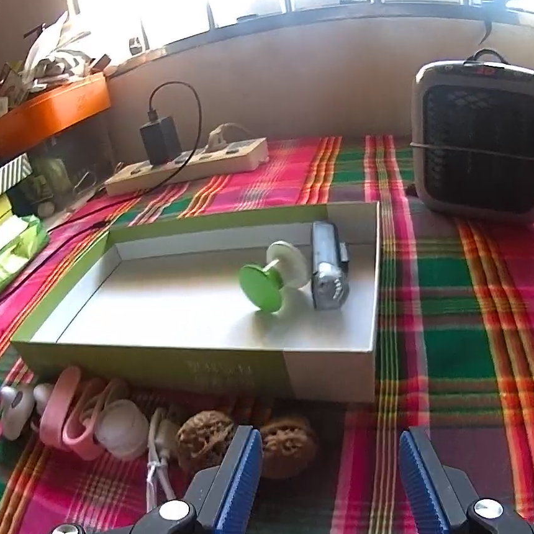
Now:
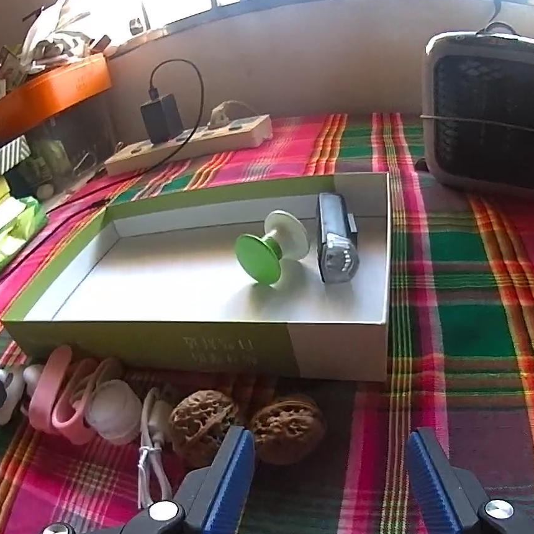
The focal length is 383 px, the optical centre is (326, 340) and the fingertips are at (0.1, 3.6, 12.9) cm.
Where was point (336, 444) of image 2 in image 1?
[328, 459]
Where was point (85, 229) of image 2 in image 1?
[89, 252]
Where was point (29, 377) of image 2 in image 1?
[39, 396]
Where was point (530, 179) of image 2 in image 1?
[516, 205]
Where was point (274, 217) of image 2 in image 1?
[276, 248]
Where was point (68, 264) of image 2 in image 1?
[73, 286]
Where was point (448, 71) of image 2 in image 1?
[437, 100]
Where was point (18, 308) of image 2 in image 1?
[25, 328]
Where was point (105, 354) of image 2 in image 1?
[112, 375]
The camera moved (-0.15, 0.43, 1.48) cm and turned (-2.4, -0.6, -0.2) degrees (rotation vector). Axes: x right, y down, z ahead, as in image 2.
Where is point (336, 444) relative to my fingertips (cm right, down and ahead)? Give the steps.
Same point in image 1: (328, 459)
Lens distortion: small
Without the rotation = (328, 459) rotated by (2.4, 0.6, 0.2) degrees = (332, 442)
Shift in x = 332 - 336 = -4 px, too small to triangulate
Depth ≈ 14.9 cm
Right of the camera = (x - centre x) · depth / focal length = (336 - 326) · 14.9 / 383 = 0.4 cm
Down from the camera = (y - centre y) · depth / focal length = (444 - 340) · 14.9 / 383 = 4.0 cm
From the fingertips = (right, down, depth) - fingertips = (0.4, 4.0, 14.9) - (0.1, 3.6, 12.9) = (0.3, 0.4, 2.0) cm
Is that point where the fingertips would close? no
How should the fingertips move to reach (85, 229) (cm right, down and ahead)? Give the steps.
Same point in image 1: (89, 252)
Lens distortion: too large to triangulate
Depth ≈ 25.9 cm
Right of the camera ≈ -19.7 cm
Down from the camera ≈ -9.1 cm
From the fingertips = (right, down, depth) - fingertips = (-19.7, -9.1, 25.9) - (0.1, 3.6, 12.9) = (-19.8, -12.7, 13.0) cm
Is that point where the fingertips would close? no
